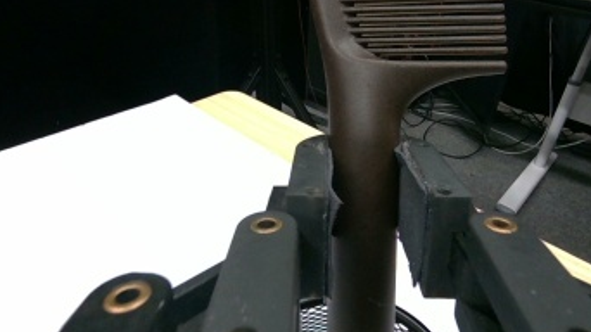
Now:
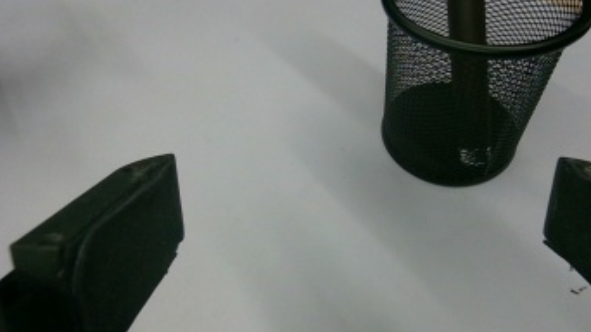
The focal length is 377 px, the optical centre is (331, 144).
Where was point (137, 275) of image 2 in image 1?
on the gripper
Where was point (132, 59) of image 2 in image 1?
out of view
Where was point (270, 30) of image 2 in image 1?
hidden
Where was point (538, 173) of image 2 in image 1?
out of view
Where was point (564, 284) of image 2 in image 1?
out of view
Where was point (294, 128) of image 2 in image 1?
out of view
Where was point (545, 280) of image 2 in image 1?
out of view
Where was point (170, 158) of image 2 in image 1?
on the gripper
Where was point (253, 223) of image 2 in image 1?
out of view
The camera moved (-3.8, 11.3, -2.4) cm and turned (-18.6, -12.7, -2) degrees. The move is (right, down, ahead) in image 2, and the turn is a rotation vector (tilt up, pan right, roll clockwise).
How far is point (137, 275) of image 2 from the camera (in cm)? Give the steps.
In image 1: it moves with the camera, so can't triangulate
Depth by eye ≈ 6.8 cm
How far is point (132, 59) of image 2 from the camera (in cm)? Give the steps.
In image 1: out of view, so can't triangulate
Depth by eye ≈ 31.8 cm
